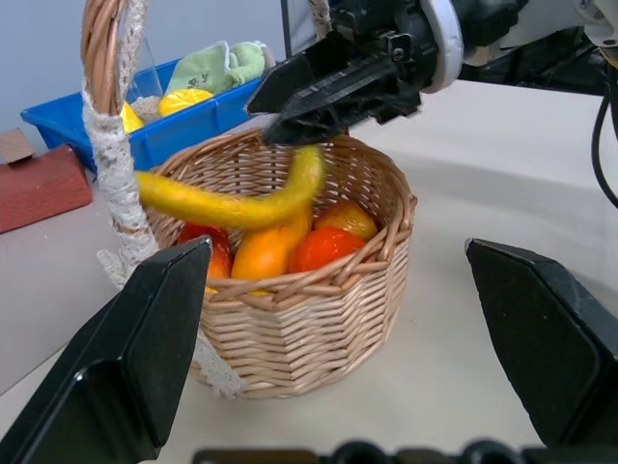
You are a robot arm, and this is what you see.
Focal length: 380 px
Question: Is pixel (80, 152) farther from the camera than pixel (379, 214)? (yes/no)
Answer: Yes.

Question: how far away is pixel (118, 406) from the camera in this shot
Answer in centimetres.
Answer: 6.1

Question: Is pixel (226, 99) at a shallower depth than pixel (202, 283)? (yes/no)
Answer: No.

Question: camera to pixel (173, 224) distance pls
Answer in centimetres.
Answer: 30.7

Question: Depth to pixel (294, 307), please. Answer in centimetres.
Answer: 19.1

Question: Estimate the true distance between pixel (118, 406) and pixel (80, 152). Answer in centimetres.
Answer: 50.8

